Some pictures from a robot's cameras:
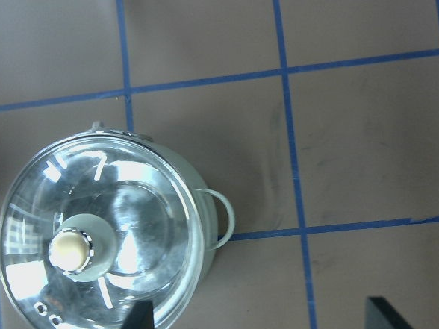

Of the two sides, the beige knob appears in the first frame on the left.
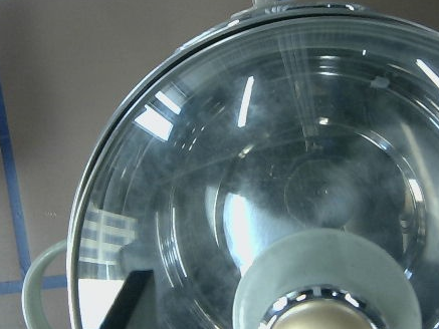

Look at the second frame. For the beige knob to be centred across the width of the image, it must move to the left.
